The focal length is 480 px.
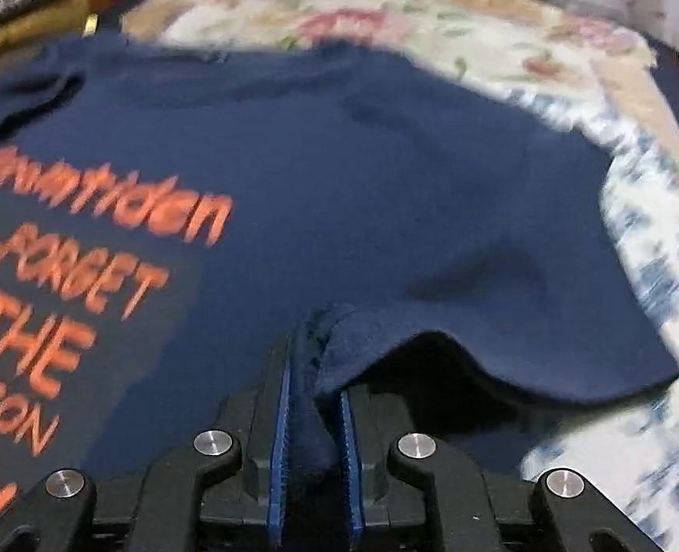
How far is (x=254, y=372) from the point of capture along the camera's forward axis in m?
0.163

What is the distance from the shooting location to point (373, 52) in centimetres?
29.3

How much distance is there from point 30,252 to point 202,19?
1051 mm

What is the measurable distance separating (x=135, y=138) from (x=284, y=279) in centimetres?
14.2

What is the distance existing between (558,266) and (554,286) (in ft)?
0.036

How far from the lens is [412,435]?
8.3 centimetres

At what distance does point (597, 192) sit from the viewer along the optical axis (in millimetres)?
220

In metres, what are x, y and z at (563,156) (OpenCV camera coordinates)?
(0.120, -0.061, 0.232)

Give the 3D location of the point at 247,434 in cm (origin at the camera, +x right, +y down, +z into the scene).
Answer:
(-1.6, 2.8, 8.2)

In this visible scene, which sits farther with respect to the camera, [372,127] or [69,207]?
[372,127]

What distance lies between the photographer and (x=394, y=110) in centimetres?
26.0

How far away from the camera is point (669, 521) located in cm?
12.2

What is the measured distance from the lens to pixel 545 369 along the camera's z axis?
14.6 centimetres

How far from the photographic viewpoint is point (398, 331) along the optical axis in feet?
0.384

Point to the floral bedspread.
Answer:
(662, 255)

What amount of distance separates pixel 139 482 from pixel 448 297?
129mm

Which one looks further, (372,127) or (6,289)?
(372,127)

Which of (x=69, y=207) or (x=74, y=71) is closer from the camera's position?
(x=69, y=207)
